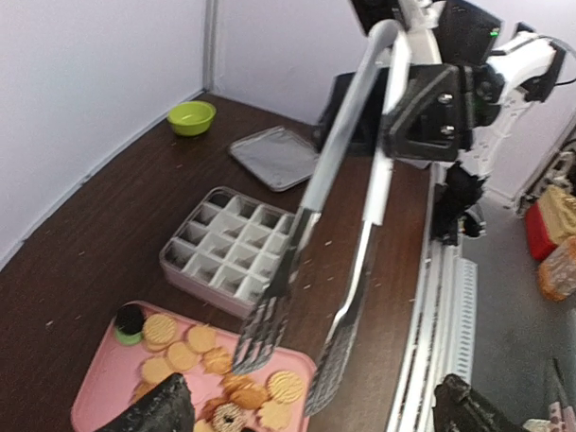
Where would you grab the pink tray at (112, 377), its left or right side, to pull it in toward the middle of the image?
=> right
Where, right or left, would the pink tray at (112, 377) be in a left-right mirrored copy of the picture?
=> right
